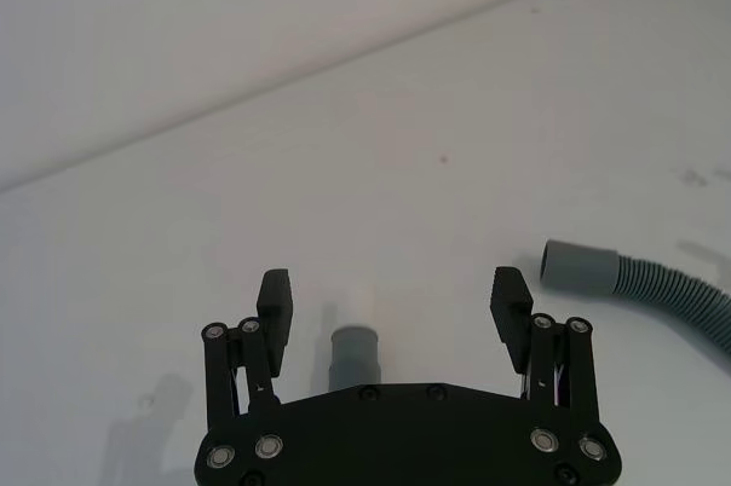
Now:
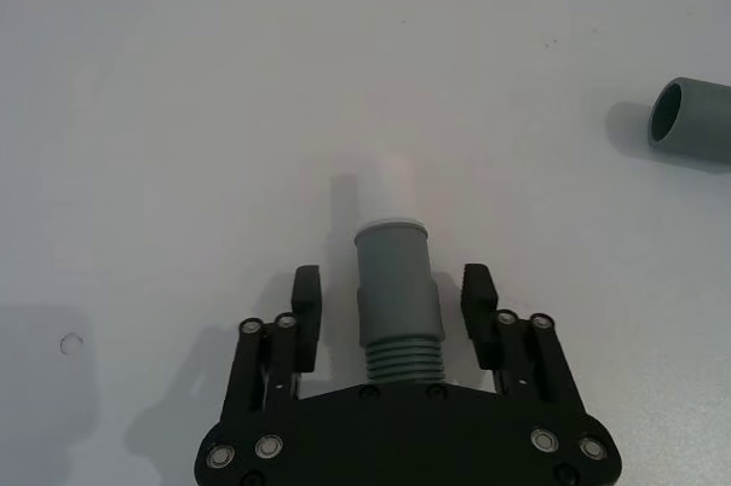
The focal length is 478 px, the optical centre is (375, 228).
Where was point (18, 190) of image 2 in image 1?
[134, 323]
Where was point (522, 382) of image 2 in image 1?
on the gripper
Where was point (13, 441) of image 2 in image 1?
[107, 476]
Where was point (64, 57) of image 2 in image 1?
[172, 245]
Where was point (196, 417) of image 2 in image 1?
hidden
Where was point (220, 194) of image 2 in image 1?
hidden
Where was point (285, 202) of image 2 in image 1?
[292, 336]
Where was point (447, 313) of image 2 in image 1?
hidden
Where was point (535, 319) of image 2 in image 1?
on the gripper
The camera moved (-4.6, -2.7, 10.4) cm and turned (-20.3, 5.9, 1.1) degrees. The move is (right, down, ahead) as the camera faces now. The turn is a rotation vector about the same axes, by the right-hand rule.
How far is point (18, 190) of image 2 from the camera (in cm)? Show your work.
Match in image 1: (134, 323)
Lens distortion: small
Corrected for the turn = (134, 323) rotated by (20.3, -5.9, -1.1) degrees = (71, 158)
Parallax in x = 71 − 18 = 53 px
Pixels from centre = 71 − 375 = -304 px
Depth = (focal length × move right − pixels from centre × move ahead) ÷ parallax = (478 × (-4.6) − (-304) × 10.4) ÷ 53 = (-2198.8 − (-3161.6)) ÷ 53 = 962.8 ÷ 53 = 18.2 cm
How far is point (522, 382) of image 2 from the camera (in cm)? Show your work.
Match in image 1: it moves with the camera, so can't triangulate
Depth ≈ 12.7 cm
